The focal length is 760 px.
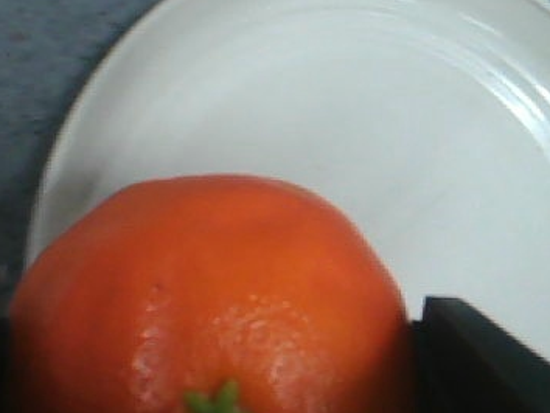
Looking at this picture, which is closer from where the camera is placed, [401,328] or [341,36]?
[401,328]

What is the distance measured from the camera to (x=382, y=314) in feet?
0.359

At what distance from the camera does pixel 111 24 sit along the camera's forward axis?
0.745 feet

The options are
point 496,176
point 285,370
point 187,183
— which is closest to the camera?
point 285,370

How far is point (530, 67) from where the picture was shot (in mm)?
255

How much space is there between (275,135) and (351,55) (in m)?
0.037

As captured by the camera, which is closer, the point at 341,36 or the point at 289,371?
the point at 289,371

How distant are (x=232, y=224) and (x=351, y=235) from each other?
0.020 meters

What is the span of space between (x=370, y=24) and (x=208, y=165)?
70 mm

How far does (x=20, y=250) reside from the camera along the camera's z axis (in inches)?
8.14

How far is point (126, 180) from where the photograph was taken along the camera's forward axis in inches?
8.32

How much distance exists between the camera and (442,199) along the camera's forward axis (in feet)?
0.828

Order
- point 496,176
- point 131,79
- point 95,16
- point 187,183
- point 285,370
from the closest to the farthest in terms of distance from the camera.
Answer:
point 285,370
point 187,183
point 131,79
point 95,16
point 496,176

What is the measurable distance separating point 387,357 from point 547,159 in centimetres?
17.3

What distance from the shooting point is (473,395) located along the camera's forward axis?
0.318 feet

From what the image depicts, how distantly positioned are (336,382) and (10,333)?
0.154 feet

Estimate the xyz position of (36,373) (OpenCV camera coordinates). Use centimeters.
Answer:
(-3.1, 2.2, 10.0)

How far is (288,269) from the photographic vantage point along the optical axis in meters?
0.102

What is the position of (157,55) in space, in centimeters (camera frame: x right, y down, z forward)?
(-3.2, -4.2, 20.7)

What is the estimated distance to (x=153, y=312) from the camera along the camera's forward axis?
96 millimetres

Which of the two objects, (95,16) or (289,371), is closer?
(289,371)

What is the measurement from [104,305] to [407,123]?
0.566 feet

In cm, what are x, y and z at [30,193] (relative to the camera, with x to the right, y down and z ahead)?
(-6.9, -0.4, 21.0)
